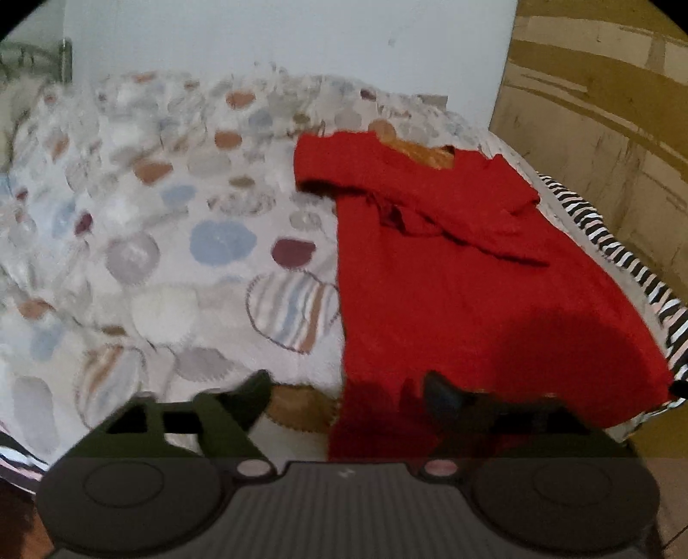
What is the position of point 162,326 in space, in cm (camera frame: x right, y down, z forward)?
(-15.0, 2.3, 22.7)

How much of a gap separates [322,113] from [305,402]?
56.3cm

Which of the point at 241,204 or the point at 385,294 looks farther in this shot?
the point at 241,204

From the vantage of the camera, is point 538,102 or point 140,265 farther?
point 538,102

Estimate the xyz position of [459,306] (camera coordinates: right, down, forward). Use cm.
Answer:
(9.6, 0.7, 26.4)

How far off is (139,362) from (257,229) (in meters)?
0.18

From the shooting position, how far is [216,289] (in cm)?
25.4

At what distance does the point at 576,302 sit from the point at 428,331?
0.20 m

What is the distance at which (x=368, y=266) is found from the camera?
0.27 metres

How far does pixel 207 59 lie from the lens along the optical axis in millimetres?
1033

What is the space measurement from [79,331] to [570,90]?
1.48 m

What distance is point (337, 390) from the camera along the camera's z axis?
212 millimetres

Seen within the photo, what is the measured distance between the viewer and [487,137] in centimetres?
68.9

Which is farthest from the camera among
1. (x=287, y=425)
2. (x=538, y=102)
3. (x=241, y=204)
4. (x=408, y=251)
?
(x=538, y=102)

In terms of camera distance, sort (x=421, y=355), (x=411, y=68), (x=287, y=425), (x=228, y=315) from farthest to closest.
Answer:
(x=411, y=68)
(x=228, y=315)
(x=421, y=355)
(x=287, y=425)

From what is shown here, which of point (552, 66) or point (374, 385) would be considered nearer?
point (374, 385)

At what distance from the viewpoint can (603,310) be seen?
10.99 inches

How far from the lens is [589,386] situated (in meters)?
0.20

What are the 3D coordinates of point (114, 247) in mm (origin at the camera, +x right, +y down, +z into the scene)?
(-236, -52, 256)

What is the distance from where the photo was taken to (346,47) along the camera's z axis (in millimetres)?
1093

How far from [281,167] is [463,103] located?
1.34 m

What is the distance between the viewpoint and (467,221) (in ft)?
1.10

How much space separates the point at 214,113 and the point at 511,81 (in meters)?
1.41
